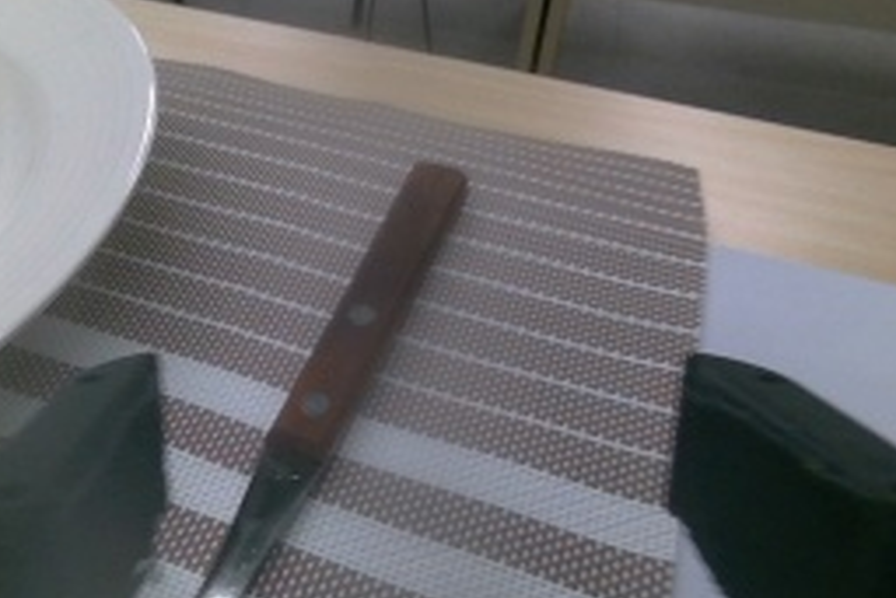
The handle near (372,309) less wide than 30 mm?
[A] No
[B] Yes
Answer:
B
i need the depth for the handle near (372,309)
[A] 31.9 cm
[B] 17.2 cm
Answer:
B
